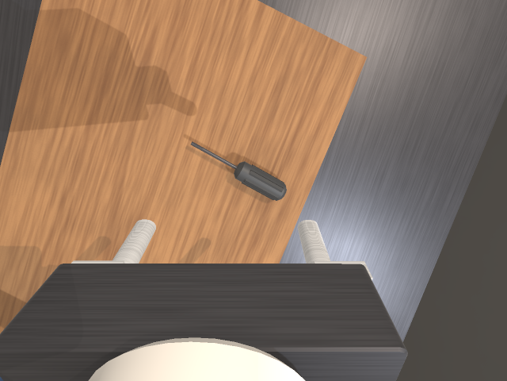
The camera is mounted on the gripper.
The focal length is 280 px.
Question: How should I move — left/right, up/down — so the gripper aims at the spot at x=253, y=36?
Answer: Right: 1.6 cm; up: 9.2 cm

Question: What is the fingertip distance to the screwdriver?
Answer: 8.7 cm

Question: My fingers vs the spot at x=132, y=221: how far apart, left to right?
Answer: Left: 9.1 cm

